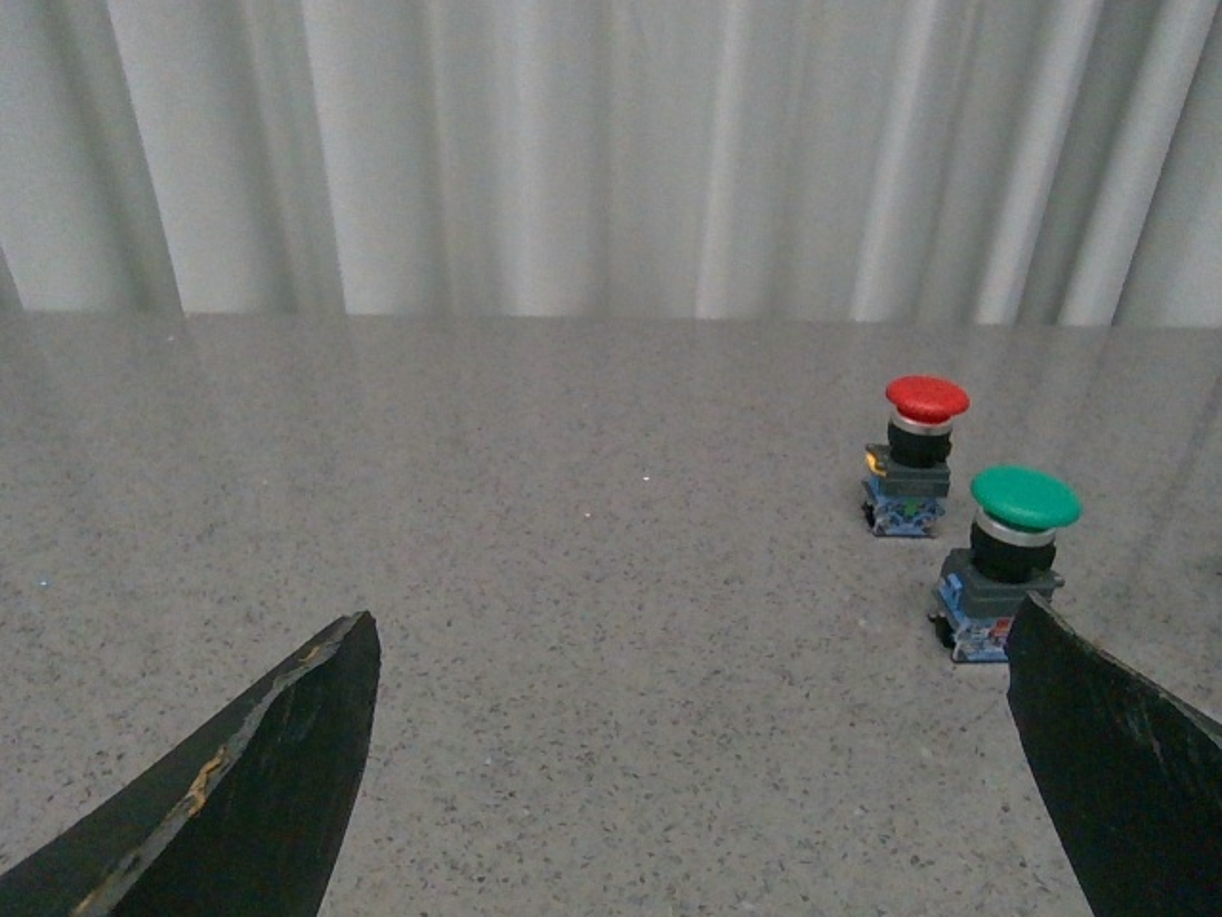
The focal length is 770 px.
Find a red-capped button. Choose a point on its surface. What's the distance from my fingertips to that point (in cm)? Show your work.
Where the fingertips would meet: pixel (677, 630), depth: about 10.2 cm
Red-capped button: pixel (927, 400), depth: about 35.4 cm
Forward = object depth - fingertip depth = 35.4 - 10.2 = 25.2 cm
Right of the fingertips: about 13.9 cm
Down from the fingertips: about -5.4 cm
Total distance = sqrt(forward^2 + right^2 + down^2) = sqrt(25.2^2 + 13.9^2 + (-5.4)^2) = 29.3 cm
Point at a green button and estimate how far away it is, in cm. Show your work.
Location: (1024, 497)
Opposite edges: (974, 498), (1075, 498)
Apparent size = 1075 - 974 = 101 px
Physical size: about 3.5 cm
Depth = focal length * physical size / apparent size = 770 * 3.5 / 101 = 26.7 cm
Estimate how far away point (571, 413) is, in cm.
51.1
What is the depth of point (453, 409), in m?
0.52
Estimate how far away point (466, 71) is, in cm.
61.0
